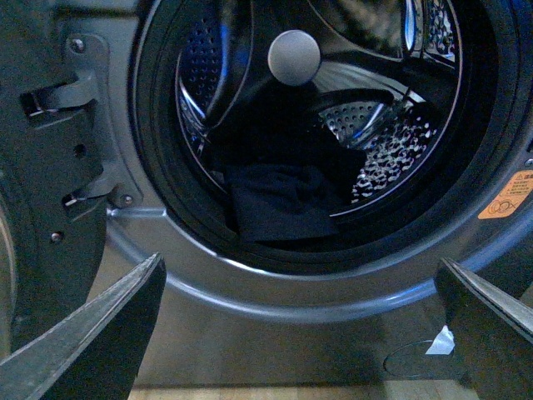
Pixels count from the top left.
to point at the washing machine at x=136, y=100 how must the gripper move in left right and up down
(in cm) Number only. Use signs: + is right and down. Answer: [-12.1, -0.3]
What's the approach-axis offset to the washing machine from the fingertips (cm)? Number only. Answer: 21.1
